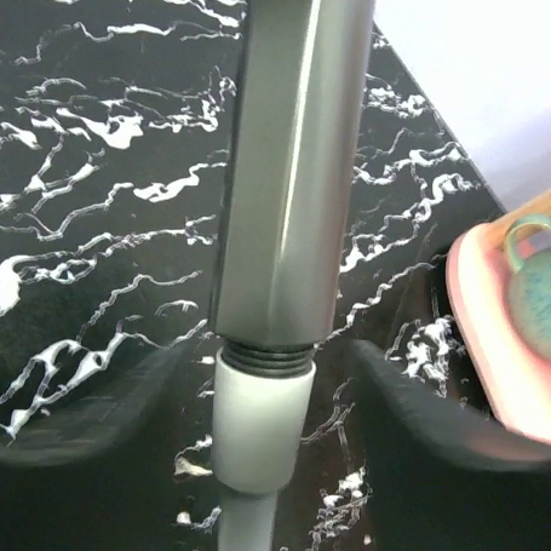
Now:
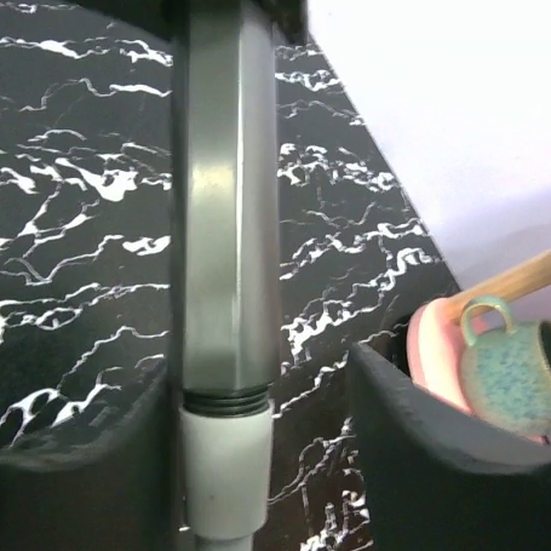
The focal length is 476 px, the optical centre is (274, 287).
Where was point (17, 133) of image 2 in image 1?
[14, 86]
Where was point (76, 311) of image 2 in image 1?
[91, 262]
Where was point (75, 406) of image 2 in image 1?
[97, 355]
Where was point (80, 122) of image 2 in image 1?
[79, 70]
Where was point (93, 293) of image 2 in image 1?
[107, 243]
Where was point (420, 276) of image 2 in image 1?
[459, 203]
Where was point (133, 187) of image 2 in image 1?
[140, 132]
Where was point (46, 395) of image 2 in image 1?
[66, 346]
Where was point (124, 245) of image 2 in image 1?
[135, 192]
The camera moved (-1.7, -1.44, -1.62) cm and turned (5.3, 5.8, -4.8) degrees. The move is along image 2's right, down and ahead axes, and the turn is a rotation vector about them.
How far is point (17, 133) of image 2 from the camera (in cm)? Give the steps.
In image 1: (14, 86)
Lens distortion: small
Corrected for the turn = (14, 86) rotated by (-5.3, -5.8, 4.8) degrees = (-24, 102)
Shift in x = -24 − 17 = -41 px
Pixels from centre = -24 − 274 = -298 px
Depth = (focal length × move right − pixels from centre × move ahead) ÷ shift = (476 × (-1.7) − (-298) × (-1.62)) ÷ (-41) = (-809.2 − 482.76) ÷ (-41) = -1291.96 ÷ (-41) = 31.5 cm
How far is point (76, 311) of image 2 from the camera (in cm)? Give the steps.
In image 1: (91, 262)
Lens distortion: small
Corrected for the turn = (91, 262) rotated by (-5.3, -5.8, 4.8) degrees = (35, 288)
Shift in x = 35 − 76 = -41 px
Pixels from centre = 35 − 274 = -239 px
Depth = (focal length × move right − pixels from centre × move ahead) ÷ shift = (476 × (-1.7) − (-239) × (-1.62)) ÷ (-41) = (-809.2 − 387.18) ÷ (-41) = -1196.38 ÷ (-41) = 29.2 cm
